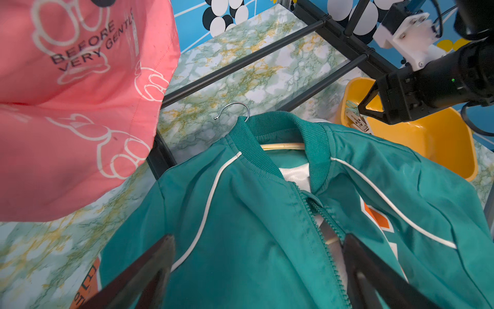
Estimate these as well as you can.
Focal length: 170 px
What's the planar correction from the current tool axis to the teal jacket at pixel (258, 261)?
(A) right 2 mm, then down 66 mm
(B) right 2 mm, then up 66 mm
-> (A)
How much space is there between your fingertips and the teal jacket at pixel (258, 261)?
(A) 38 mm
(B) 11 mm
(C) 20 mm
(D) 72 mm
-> (D)
